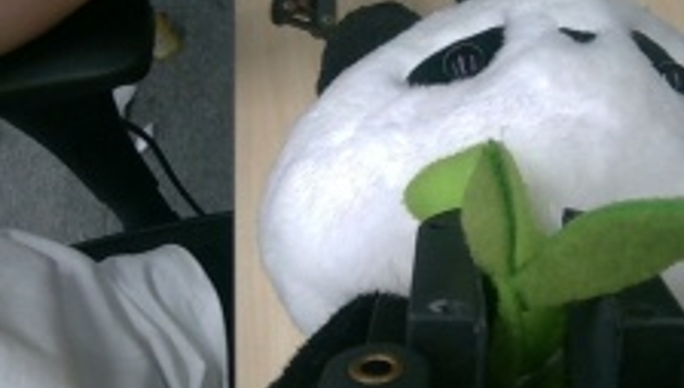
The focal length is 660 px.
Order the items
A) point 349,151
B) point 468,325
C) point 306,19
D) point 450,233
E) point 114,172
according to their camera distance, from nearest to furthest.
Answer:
point 468,325
point 450,233
point 349,151
point 306,19
point 114,172

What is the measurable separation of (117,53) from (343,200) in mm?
412

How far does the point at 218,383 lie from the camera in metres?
0.527

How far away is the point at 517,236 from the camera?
9.0 cm

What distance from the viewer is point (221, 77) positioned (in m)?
1.397

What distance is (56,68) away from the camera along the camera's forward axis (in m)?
0.497

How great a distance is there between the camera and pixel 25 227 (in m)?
1.350

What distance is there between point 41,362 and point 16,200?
3.381 feet

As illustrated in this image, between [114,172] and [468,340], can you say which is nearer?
[468,340]

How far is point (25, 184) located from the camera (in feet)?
4.570

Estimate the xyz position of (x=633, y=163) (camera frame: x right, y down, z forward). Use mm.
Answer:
(45, -5, 97)

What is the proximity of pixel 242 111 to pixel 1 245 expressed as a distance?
0.635 feet

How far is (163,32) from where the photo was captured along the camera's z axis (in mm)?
1403

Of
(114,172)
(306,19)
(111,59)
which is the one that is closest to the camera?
(306,19)

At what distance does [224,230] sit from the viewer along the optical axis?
2.114 ft

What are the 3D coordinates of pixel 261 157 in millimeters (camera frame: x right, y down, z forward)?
(-56, -26, 497)

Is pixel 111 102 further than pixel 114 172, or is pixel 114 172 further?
pixel 114 172

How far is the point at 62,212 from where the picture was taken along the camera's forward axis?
1345 mm

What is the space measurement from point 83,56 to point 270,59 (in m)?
0.127

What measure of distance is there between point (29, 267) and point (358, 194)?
1.456 feet

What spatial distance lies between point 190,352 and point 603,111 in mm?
472

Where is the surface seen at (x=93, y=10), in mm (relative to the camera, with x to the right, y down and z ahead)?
(-173, -130, 510)

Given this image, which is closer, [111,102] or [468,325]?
[468,325]
